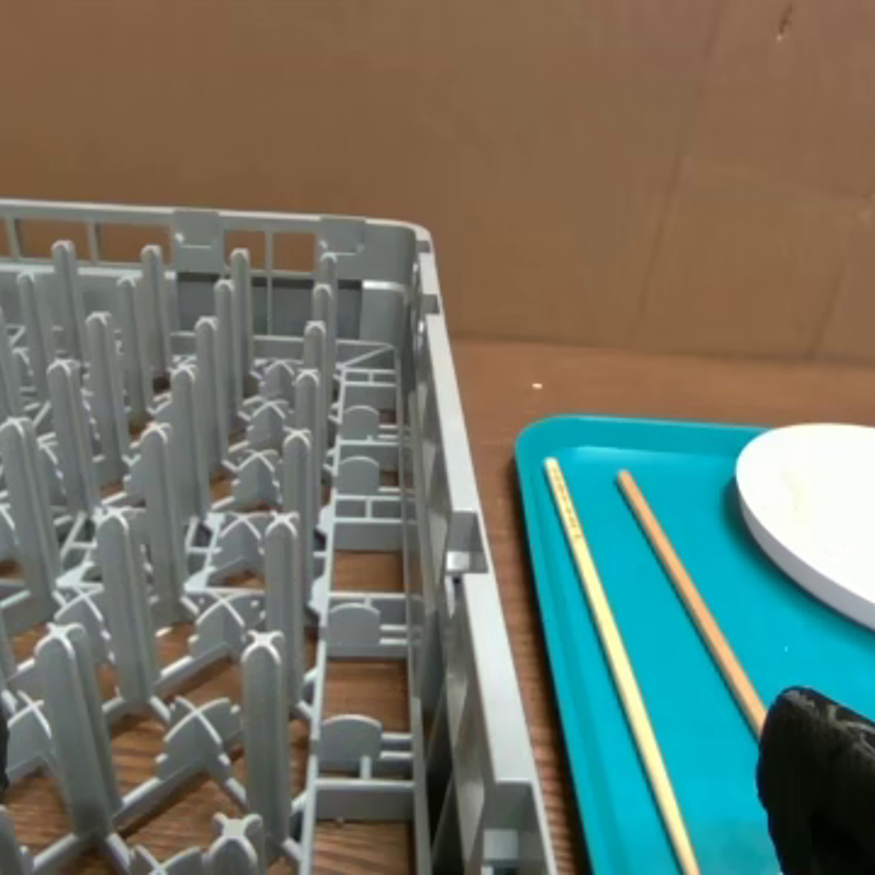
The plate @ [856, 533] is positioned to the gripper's right.
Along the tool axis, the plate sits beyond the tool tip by 27.7 centimeters.
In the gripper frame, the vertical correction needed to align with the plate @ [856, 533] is 15.3 centimeters down.
